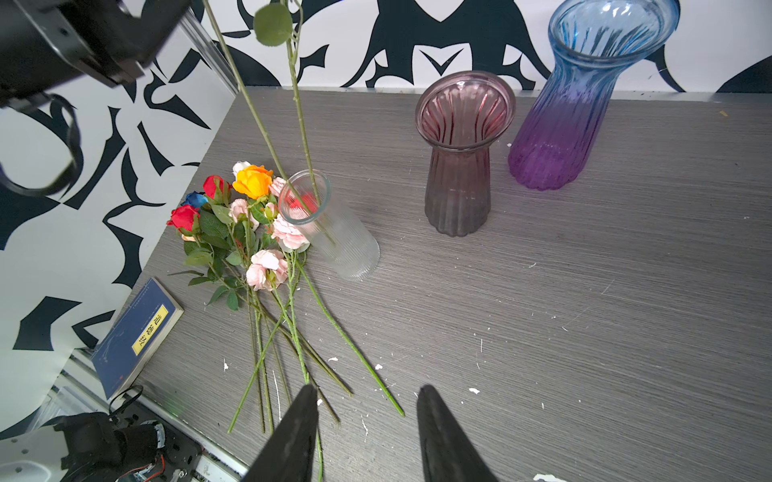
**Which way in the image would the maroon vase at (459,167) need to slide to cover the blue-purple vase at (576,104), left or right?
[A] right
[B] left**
A

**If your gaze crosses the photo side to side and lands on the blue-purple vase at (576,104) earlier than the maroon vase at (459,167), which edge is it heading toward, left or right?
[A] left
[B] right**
A

